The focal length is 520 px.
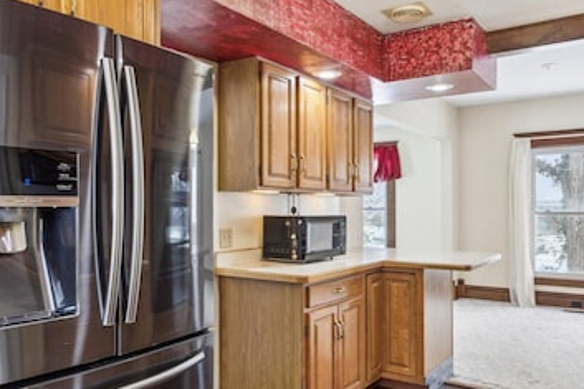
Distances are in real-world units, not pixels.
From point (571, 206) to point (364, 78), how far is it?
431cm

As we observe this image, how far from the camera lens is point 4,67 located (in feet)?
4.17

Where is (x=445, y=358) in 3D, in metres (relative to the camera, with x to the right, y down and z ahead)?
(1.13, 1.21, 3.73)

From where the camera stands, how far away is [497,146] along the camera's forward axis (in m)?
7.02

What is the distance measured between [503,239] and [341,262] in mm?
4266

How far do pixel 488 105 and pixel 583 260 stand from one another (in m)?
2.32

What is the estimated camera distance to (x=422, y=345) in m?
3.43

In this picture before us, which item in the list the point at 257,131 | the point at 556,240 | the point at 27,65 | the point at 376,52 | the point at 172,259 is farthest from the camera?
the point at 556,240

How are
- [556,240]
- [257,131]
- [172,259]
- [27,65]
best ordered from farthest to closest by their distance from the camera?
[556,240] → [257,131] → [172,259] → [27,65]

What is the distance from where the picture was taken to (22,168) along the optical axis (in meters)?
1.29

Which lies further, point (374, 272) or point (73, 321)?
point (374, 272)

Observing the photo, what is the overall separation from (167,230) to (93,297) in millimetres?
326

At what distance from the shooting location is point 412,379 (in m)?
3.44

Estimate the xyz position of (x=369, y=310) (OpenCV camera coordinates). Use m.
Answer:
(0.52, 0.78, 3.43)

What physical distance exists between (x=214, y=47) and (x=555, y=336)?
14.0 feet

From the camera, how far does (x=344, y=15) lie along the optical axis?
332 cm

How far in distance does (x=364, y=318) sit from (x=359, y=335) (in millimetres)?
122

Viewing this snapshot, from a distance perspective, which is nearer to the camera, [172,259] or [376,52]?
[172,259]

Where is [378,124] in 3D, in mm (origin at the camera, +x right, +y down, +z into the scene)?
(1030, -813, 6352)

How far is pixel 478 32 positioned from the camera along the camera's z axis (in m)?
3.59

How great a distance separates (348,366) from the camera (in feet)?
10.3

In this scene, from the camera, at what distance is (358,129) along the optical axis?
13.2 ft

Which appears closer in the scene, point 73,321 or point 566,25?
point 73,321
